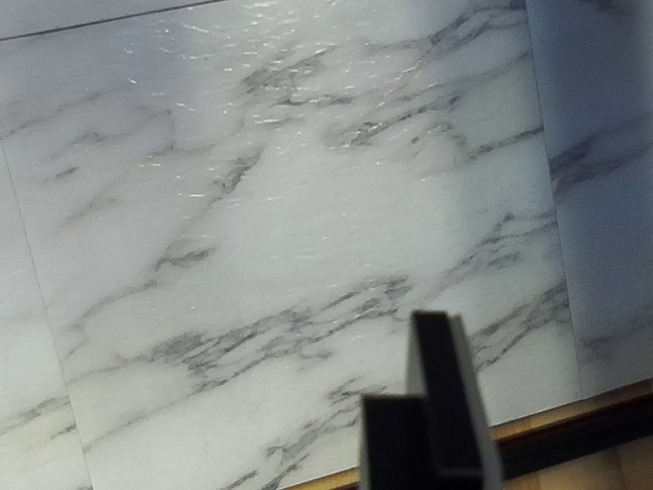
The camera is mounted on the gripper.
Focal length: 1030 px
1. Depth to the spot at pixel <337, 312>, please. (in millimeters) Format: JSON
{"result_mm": 597}
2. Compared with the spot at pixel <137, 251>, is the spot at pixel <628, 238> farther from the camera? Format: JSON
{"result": true}
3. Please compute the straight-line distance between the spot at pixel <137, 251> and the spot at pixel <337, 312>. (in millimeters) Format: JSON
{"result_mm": 120}
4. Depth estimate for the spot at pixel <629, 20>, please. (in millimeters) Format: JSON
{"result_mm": 634}
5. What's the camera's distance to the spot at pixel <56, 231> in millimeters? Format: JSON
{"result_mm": 546}
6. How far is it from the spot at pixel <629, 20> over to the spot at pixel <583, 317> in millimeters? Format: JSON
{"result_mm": 180}
